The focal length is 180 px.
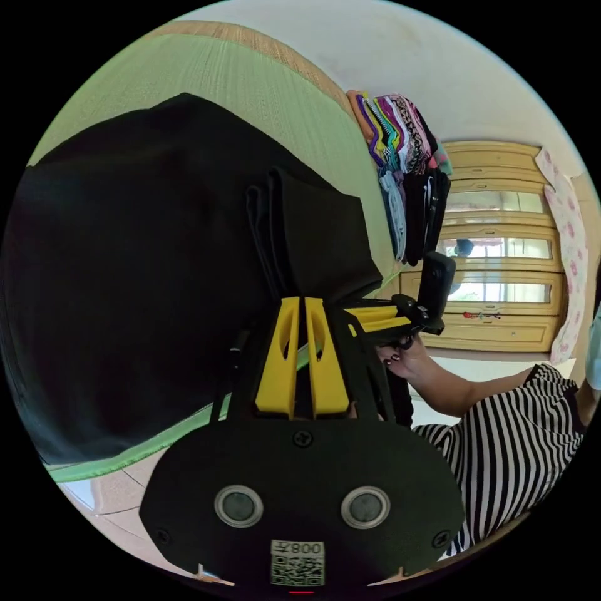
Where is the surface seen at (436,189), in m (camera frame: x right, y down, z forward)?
(0.507, -0.442, 0.455)

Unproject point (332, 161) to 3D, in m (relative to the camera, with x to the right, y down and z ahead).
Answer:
(0.068, -0.328, 0.314)

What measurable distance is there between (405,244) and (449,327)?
1.205 m

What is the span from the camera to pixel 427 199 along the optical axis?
501mm

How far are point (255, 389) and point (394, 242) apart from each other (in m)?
0.770

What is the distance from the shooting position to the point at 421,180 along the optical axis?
1.597 ft

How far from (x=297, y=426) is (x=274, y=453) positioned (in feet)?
0.038

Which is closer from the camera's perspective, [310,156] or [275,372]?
[275,372]

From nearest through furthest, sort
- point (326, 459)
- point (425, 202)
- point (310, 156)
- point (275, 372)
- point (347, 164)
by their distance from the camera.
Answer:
point (326, 459), point (275, 372), point (310, 156), point (347, 164), point (425, 202)

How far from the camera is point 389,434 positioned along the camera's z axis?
0.045 meters

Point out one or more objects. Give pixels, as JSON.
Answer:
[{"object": "striped shirt", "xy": [513, 438]}, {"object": "green woven mat", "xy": [250, 81]}, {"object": "wooden wardrobe", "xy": [501, 250]}, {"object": "black pants", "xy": [138, 250]}]

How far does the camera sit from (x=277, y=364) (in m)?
0.077

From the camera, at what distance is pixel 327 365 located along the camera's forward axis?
0.253 ft

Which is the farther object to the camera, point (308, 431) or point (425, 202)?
point (425, 202)

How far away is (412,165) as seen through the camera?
0.546 metres

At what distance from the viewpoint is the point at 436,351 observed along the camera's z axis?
140.6 centimetres

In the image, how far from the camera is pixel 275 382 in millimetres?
71

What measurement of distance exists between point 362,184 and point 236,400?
59.8 cm
